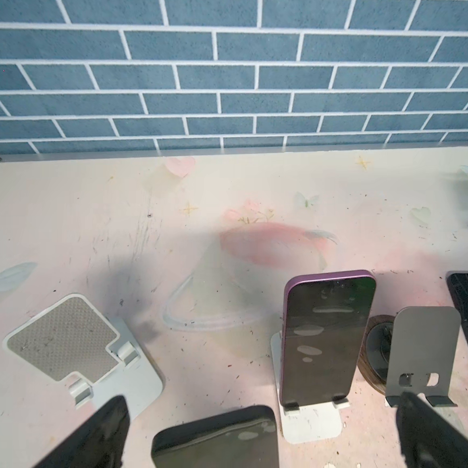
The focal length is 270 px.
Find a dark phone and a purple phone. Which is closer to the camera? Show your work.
Dark phone: pixel (217, 439), depth ≈ 15.1 cm
Purple phone: pixel (326, 340), depth ≈ 22.5 cm
Depths: 15.1 < 22.5
Closer: dark phone
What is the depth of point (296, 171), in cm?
48.3
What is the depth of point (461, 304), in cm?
37.2
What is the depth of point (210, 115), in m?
0.472
